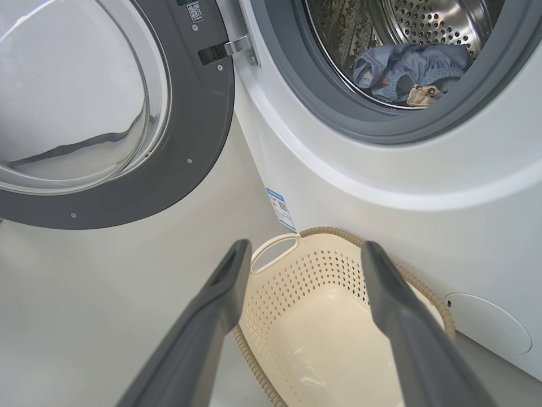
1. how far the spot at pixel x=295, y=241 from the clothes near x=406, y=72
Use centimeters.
30
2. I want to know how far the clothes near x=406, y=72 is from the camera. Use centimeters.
34
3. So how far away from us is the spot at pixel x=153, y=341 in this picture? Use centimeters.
54
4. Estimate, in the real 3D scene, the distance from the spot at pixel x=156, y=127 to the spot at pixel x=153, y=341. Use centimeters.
40
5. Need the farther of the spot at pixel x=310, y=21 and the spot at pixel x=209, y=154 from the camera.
spot at pixel x=209, y=154
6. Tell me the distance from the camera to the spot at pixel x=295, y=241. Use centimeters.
47
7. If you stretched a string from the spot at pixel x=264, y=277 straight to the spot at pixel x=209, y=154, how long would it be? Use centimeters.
23
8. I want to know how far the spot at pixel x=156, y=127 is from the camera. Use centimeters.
41
